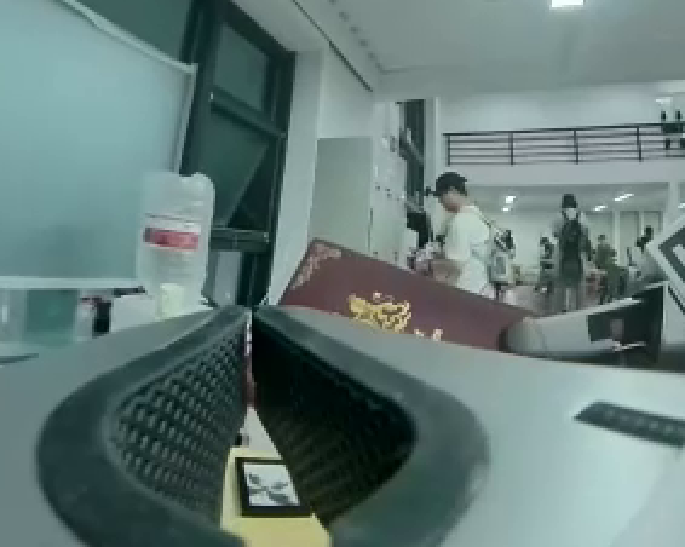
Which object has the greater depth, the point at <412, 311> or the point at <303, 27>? The point at <303, 27>
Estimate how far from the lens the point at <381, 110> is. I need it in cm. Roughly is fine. 370 cm
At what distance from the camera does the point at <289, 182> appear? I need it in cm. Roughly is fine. 250 cm
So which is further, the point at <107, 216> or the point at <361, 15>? The point at <361, 15>
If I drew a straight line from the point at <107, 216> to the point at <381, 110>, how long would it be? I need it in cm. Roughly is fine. 312 cm
